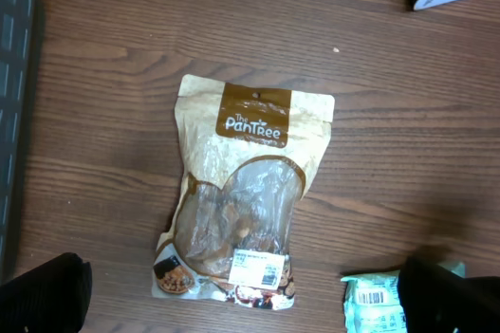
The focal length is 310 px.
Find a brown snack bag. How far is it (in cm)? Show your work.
Location: (255, 130)
Edges: (228, 300), (257, 88)
Size in pixels = √((257 - 228)² + (300 - 88)²) = 214 px
Actual size ≈ 21.6 cm
Depth = focal length × actual size / size in pixels = 310 × 21.6 / 214 = 31.3 cm
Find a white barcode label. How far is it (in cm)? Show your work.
Location: (257, 267)
Edges: (231, 265), (281, 273)
Size in pixels = √((281 - 231)² + (273 - 265)²) = 51 px
Actual size ≈ 4.9 cm
Depth = focal length × actual size / size in pixels = 310 × 4.9 / 51 = 29.8 cm
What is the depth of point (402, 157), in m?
0.339
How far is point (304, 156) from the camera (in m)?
0.305
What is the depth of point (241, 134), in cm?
29.5
